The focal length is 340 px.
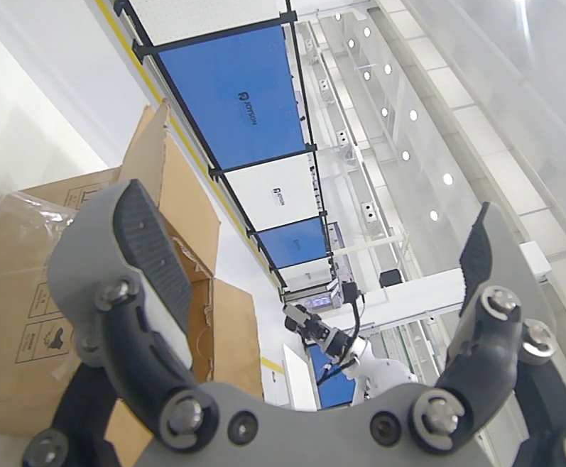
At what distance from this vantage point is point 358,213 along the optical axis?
677.0cm

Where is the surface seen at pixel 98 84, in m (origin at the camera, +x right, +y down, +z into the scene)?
(-0.997, -0.797, 1.796)

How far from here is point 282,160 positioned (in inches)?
140.52

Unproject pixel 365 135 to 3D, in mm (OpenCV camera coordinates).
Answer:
(1841, -2190, 7274)

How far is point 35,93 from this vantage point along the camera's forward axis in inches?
19.92

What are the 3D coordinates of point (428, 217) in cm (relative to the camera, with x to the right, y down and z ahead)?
(294.0, -31.0, 664.3)

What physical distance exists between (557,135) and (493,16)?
6.889 ft

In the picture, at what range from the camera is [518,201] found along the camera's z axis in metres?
4.654

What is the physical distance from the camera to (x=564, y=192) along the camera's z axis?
4309mm

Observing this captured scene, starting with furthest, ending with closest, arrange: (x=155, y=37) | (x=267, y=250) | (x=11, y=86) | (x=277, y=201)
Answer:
1. (x=267, y=250)
2. (x=277, y=201)
3. (x=155, y=37)
4. (x=11, y=86)

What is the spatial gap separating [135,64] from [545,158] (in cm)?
526.6

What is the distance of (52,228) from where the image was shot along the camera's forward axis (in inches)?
14.40

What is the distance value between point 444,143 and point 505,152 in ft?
3.759

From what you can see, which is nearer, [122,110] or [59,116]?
[59,116]

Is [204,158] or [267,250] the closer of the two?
[204,158]

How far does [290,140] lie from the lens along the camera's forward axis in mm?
3352

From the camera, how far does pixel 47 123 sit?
0.526 metres

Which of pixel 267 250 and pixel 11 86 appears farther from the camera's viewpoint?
pixel 267 250

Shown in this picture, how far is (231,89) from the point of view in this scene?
2.725 metres

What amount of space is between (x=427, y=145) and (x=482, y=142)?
1.343 m

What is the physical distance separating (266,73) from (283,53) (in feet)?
0.693

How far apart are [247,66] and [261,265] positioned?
10.239 ft

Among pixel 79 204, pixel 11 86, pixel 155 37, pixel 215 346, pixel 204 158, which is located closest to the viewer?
pixel 79 204
